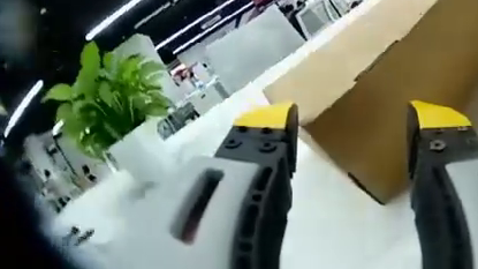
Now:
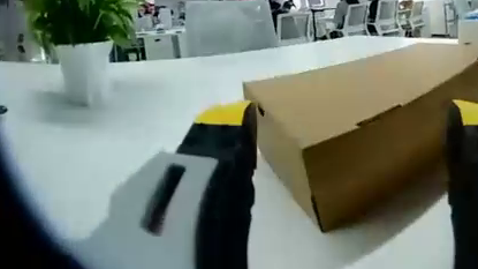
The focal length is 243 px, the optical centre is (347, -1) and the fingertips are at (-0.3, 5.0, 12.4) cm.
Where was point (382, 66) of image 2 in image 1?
[380, 10]
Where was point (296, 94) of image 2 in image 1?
[303, 76]
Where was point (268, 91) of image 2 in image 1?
[285, 86]
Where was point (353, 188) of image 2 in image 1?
[392, 148]
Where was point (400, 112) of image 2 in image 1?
[402, 45]
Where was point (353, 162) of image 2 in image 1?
[374, 118]
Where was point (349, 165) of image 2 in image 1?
[372, 124]
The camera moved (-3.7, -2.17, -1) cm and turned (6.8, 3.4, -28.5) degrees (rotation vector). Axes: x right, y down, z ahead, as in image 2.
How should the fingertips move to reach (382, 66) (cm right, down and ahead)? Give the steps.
In image 1: (380, 10)
Lens distortion: small
Corrected for the turn = (380, 10) rotated by (-6.8, -3.4, 28.5) degrees = (350, 49)
Parallax in x = 350 − 382 = -32 px
Pixels from centre = 350 − 347 = 3 px
Depth = (focal length × move right − pixels from centre × move ahead) ÷ parallax = (243 × (-3.7) − 3 × (-1)) ÷ (-32) = (-899.1 − (-3)) ÷ (-32) = -896.1 ÷ (-32) = 28.0 cm
Right of the camera ≈ 4.3 cm
Down from the camera ≈ 7.9 cm
From the fingertips = (right, down, depth) − fingertips = (4.3, 7.9, 28.0) − (-0.3, 5.0, 12.4) = (4.6, 2.9, 15.6) cm
If I closed now, would that point be between the fingertips? no
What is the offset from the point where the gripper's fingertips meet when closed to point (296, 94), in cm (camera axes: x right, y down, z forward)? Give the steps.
In image 1: (303, 76)
Lens distortion: small
Corrected for the turn = (303, 76) rotated by (-6.8, -3.4, 28.5) degrees = (246, 73)
Parallax in x = 246 − 296 = -50 px
Pixels from centre = 246 − 347 = -101 px
Depth = (focal length × move right − pixels from centre × move ahead) ÷ parallax = (243 × (-3.7) − (-101) × (-1)) ÷ (-50) = (-899.1 − 101) ÷ (-50) = -1000.1 ÷ (-50) = 20.0 cm
Right of the camera ≈ -4.5 cm
Down from the camera ≈ 8.3 cm
From the fingertips = (right, down, depth) − fingertips = (-4.5, 8.3, 20.0) − (-0.3, 5.0, 12.4) = (-4.2, 3.3, 7.6) cm
If I closed now, would that point be between the fingertips? no
